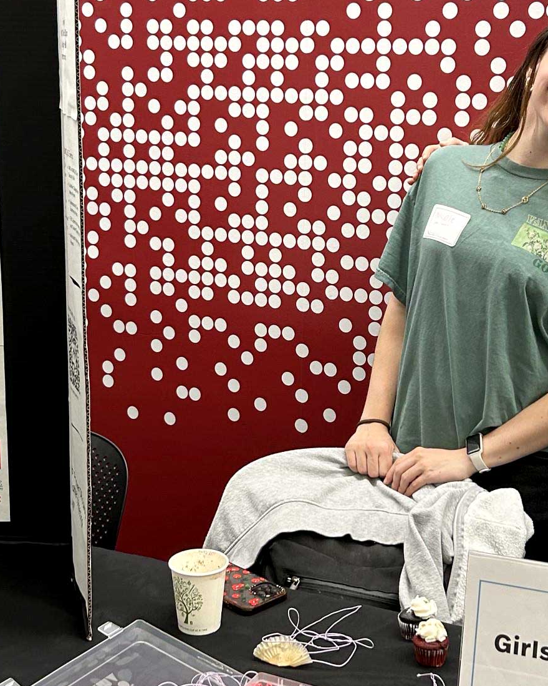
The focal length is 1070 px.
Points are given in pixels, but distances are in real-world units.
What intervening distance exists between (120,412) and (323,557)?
127cm

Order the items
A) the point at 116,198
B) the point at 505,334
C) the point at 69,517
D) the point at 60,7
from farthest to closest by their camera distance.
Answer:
the point at 116,198 > the point at 505,334 > the point at 69,517 > the point at 60,7

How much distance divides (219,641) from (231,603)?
8 centimetres

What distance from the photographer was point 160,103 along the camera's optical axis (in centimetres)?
283

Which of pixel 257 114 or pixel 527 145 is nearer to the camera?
pixel 527 145

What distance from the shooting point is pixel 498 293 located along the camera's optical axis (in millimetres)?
2050

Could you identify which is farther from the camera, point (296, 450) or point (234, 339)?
point (234, 339)

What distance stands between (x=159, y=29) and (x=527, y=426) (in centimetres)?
145

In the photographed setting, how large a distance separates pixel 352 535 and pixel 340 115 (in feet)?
3.55

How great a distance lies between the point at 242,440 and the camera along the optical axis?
2915 mm

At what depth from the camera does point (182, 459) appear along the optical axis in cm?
302

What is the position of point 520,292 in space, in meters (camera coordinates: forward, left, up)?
(2.04, -0.47, 0.10)

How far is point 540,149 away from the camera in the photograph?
6.81 ft

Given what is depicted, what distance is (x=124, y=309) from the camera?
3.03m

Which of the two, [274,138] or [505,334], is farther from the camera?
[274,138]

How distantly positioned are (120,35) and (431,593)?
174 centimetres

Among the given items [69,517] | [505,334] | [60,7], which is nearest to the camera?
[60,7]

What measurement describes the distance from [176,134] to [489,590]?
1.90 meters

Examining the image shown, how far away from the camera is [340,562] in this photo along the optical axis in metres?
1.95

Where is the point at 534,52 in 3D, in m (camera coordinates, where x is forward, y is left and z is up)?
(2.08, -0.52, 0.58)

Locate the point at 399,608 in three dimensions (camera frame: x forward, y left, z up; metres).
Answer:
(1.83, -0.21, -0.45)

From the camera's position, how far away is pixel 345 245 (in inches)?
104

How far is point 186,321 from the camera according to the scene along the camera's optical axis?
294 centimetres
